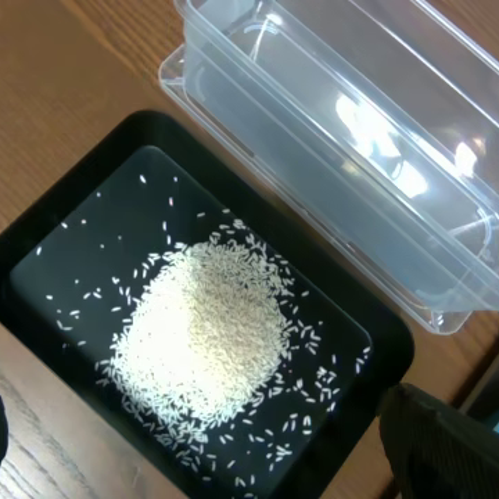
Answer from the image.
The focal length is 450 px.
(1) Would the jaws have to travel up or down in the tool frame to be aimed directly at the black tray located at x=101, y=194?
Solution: Down
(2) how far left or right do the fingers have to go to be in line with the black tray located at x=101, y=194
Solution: 7.0cm to the left
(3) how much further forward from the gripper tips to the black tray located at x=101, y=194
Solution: About 26.7cm
